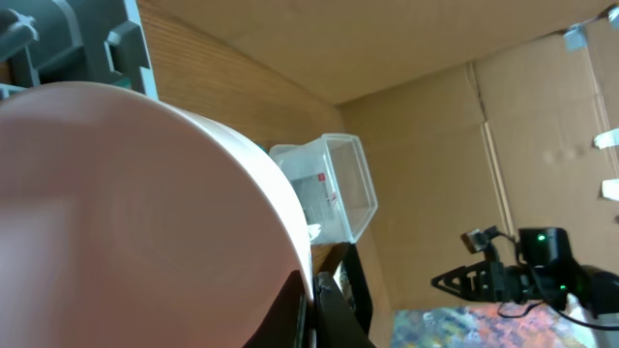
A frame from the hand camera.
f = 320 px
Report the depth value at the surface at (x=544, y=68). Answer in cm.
95.1 cm
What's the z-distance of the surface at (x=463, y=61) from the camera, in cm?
93.8 cm
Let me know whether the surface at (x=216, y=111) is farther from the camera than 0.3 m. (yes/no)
yes
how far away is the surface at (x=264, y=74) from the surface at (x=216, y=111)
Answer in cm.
21.5 cm
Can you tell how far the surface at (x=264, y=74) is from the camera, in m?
0.604 m
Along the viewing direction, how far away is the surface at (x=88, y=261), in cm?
13.2 cm
